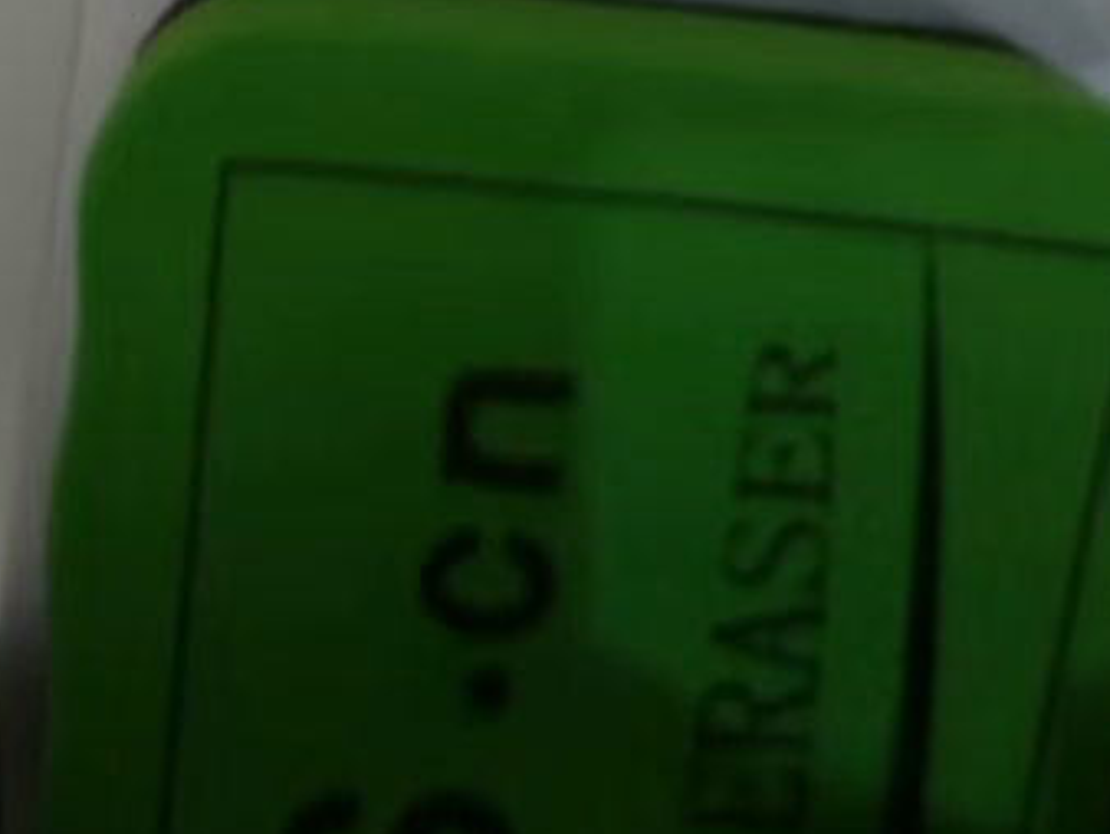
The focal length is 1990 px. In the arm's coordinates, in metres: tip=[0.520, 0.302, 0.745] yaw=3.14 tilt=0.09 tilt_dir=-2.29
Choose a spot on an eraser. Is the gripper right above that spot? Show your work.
Eraser: at (638, 513)
Where the gripper would land: (546, 745)
Gap right in the picture ≈ 0.003 m
Gap up in the picture ≈ 0.024 m
Picture right, in the arm's axes = (cos(yaw), sin(yaw)) = (cos(3.14), sin(3.14)) = (-1.000, 0.002)
Picture up, in the arm's axes = (-sin(yaw), cos(yaw)) = (-0.002, -1.000)
Move = gap right × picture right + gap up × picture up = 0.003 × (-1.000, 0.002) + 0.024 × (-0.002, -1.000) = (-0.003, -0.024) m
Goal = tip + move = (0.520, 0.302) + (-0.003, -0.024) = (0.517, 0.278) m
Distance to move = √((-0.003)² + (-0.024)²) = 0.024 m
Lined up (within 0.02 m)? 0.024 ≥ 0.02, so no
